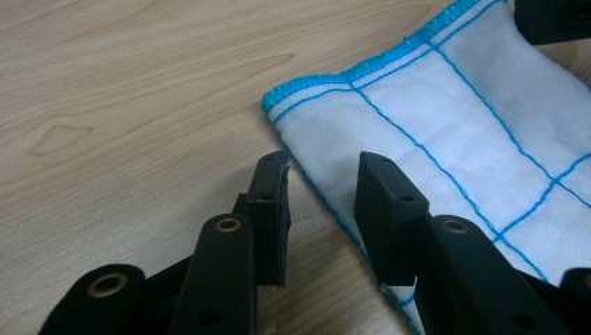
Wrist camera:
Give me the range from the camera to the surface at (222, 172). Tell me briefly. The surface at (222, 172) lies at roughly 4.5 in from the camera.
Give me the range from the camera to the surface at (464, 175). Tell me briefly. The surface at (464, 175) lies at roughly 4.5 in from the camera.
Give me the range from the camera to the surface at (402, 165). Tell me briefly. The surface at (402, 165) lies at roughly 4.3 in from the camera.
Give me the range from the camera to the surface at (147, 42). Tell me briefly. The surface at (147, 42) lies at roughly 5.4 in from the camera.
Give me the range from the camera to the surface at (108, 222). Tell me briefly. The surface at (108, 222) lies at roughly 3.9 in from the camera.
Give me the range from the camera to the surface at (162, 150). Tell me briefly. The surface at (162, 150) lies at roughly 4.5 in from the camera.
